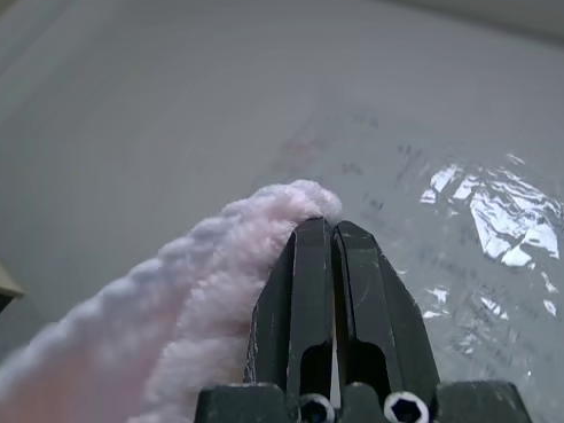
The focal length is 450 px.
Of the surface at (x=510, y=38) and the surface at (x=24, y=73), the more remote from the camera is the surface at (x=24, y=73).
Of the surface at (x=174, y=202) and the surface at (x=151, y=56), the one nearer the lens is the surface at (x=174, y=202).
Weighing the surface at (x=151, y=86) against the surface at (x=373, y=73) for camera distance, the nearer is the surface at (x=373, y=73).
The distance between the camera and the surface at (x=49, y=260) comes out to 1.7 metres.
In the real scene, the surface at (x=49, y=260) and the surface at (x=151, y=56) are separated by 0.9 metres, point to point.
